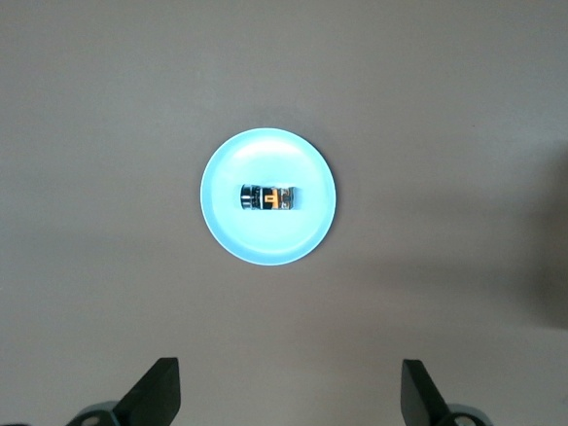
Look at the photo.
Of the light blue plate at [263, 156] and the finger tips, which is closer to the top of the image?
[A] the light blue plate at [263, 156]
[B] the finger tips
[A] the light blue plate at [263, 156]

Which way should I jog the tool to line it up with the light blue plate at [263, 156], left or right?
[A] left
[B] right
[A] left

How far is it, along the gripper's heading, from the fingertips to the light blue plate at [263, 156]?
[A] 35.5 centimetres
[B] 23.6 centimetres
[A] 35.5 centimetres

